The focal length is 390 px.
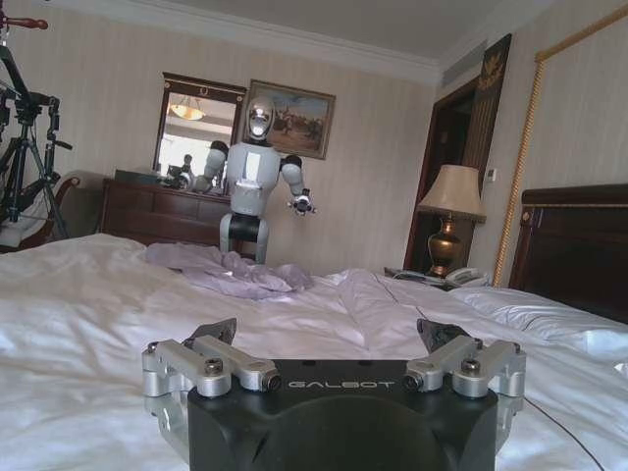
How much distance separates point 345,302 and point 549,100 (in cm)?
170.2

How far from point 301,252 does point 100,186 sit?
1.83 m

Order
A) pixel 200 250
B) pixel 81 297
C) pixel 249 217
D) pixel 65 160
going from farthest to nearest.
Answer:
pixel 65 160 → pixel 249 217 → pixel 200 250 → pixel 81 297

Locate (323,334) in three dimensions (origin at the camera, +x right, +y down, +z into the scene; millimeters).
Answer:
(32, 218, 871)

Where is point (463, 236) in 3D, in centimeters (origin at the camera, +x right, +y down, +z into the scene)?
(106.0, -0.9, 262.2)

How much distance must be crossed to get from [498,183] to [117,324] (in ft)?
7.68

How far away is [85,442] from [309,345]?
1.423ft

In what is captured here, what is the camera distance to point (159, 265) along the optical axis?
4.344 feet

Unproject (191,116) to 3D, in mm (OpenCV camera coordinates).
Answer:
(-1061, -1103, 3441)

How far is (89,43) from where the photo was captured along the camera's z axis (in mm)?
3334

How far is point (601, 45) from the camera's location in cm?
174.6

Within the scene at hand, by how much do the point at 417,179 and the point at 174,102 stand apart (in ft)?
7.83

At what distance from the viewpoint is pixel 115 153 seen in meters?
3.42

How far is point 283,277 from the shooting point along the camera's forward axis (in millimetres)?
1429

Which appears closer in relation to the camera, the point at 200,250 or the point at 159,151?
the point at 200,250

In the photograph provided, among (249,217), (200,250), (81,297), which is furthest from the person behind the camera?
(249,217)

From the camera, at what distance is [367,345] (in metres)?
0.86

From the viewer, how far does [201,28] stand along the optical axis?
135.45 inches

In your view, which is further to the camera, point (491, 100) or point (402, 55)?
point (402, 55)

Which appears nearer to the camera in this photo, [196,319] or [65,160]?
[196,319]

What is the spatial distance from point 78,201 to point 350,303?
261.8 centimetres

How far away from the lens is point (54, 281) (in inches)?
36.44

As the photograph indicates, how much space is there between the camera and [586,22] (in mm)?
1867
